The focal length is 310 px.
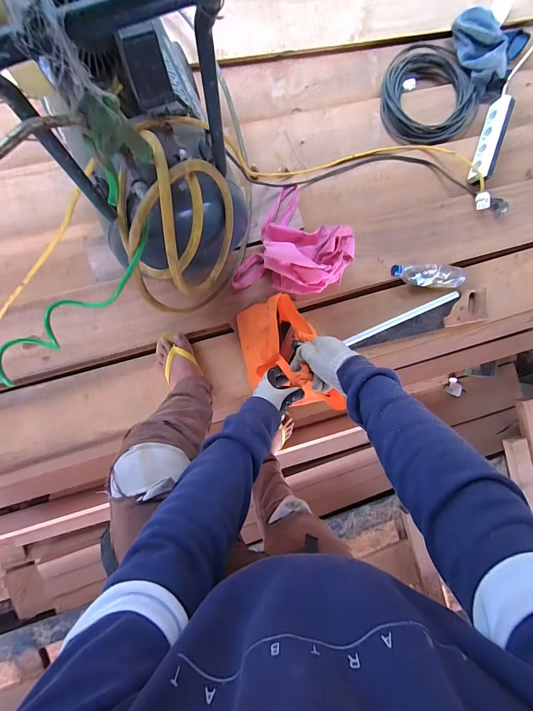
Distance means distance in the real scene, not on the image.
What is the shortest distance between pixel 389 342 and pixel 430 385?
469mm

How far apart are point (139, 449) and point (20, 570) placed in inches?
52.37

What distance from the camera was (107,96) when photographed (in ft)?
0.924

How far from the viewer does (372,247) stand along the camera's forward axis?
0.945 meters

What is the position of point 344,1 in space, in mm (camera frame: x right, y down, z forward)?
(240, -1095, 966)

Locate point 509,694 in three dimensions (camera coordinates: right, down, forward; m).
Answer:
(0.138, 0.193, 0.178)

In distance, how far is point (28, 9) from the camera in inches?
8.16

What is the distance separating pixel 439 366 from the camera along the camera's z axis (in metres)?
1.248

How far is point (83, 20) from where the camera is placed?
22.3 cm

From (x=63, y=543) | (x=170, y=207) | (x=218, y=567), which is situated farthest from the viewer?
(x=63, y=543)

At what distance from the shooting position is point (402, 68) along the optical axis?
0.970 metres

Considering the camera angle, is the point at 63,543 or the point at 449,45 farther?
the point at 63,543

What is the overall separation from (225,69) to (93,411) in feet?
3.507

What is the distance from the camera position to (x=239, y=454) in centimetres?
44.5

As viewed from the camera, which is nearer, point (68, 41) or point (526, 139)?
point (68, 41)

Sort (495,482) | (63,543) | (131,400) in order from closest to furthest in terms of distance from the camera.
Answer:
(495,482) < (131,400) < (63,543)

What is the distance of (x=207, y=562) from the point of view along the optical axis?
33.8 centimetres

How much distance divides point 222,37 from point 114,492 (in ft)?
3.974

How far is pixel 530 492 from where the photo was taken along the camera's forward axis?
1270 mm

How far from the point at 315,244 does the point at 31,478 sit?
49.66 inches

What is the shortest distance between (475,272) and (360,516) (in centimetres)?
98.4

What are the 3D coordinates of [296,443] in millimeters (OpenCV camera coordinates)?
(118, 346, 1230)

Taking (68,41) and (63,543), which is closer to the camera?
(68,41)
